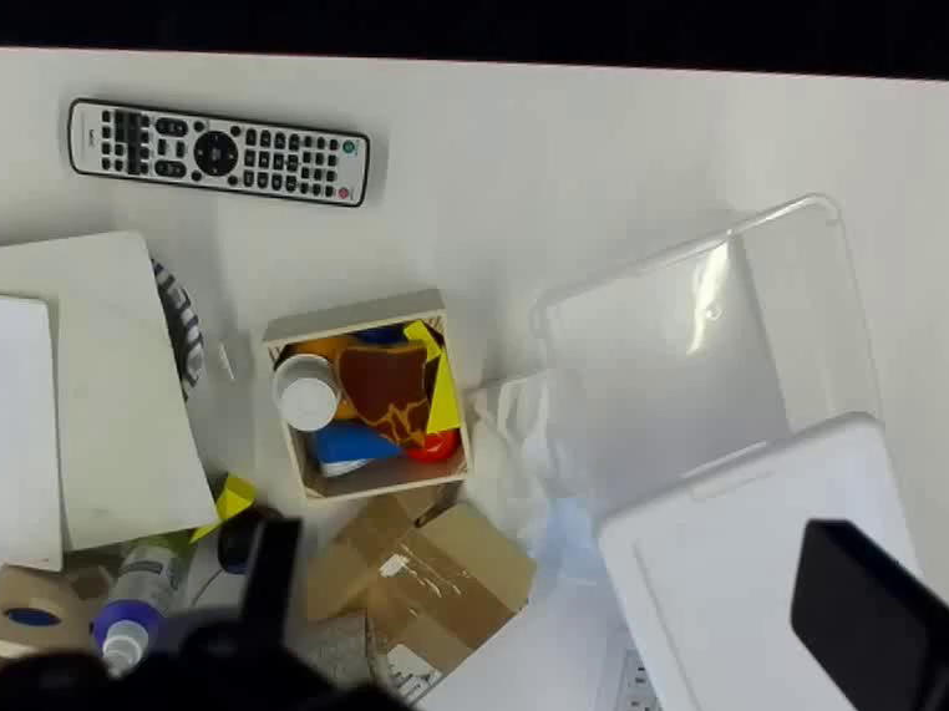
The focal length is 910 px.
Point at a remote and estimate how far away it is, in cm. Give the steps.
Location: (148, 145)
Opposite edges: (69, 134), (366, 171)
Size in the image = sqrt((366 - 69)**2 + (171 - 134)**2) = 299 px
Actual size ~ 20.4 cm
Distance = focal length * actual size / size in the image = 910 * 20.4 / 299 = 62.1 cm
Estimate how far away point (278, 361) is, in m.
0.650
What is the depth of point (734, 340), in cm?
70.3
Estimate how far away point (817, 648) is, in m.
0.153
